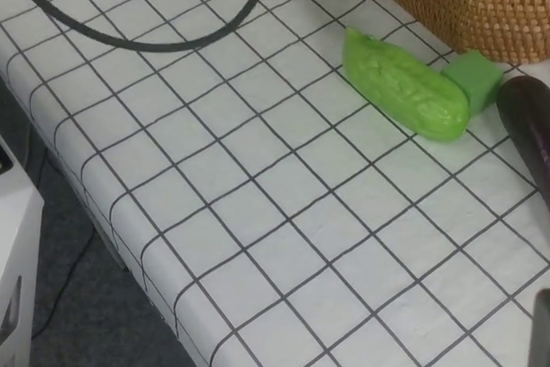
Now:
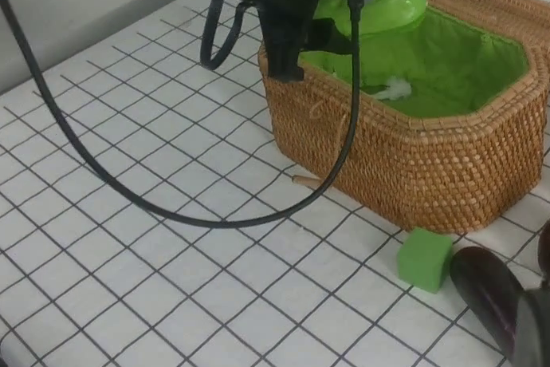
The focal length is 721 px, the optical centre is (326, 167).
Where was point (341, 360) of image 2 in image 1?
[371, 166]
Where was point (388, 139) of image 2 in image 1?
out of view
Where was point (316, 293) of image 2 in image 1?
[355, 100]
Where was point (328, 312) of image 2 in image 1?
[365, 119]
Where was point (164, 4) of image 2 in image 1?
out of view
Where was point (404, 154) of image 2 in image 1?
out of view
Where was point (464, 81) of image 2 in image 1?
out of view
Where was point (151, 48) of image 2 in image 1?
out of view
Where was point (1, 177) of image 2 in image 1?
out of view
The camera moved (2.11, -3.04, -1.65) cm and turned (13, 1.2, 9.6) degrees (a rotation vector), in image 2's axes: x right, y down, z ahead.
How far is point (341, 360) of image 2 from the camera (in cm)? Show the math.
Same point in image 1: (371, 166)
Lens distortion: small
Without the rotation = (371, 166) rotated by (-13, -1.2, -9.6) degrees = (370, 325)
Parallax in y = 325 - 360 = -35 px
Pixels from centre = 325 - 167 = 158 px
Depth = (focal length * move down - pixels from centre * move ahead) / parallax = (721 * (-3.04) - 158 * (-1.65)) / (-35) = (-2191.84 - (-260.7)) / (-35) = -1931.14 / (-35) = 55.2 cm
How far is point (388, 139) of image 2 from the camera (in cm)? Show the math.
Same point in image 1: out of view, so can't triangulate
Depth: about 57.0 cm
